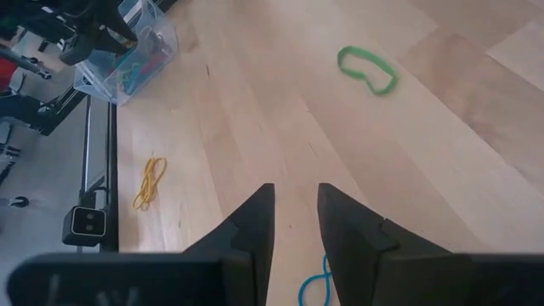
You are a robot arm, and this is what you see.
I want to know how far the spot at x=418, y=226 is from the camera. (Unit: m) Roughly 0.200 m from the viewpoint.
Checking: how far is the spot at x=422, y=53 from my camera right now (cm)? I'd say 24.7 cm.
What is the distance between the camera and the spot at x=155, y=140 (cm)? Close to 43.7 cm.
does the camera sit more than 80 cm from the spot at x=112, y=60 no
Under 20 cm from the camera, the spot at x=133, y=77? no
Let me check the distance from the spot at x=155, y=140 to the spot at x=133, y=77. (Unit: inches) ~6.5 in
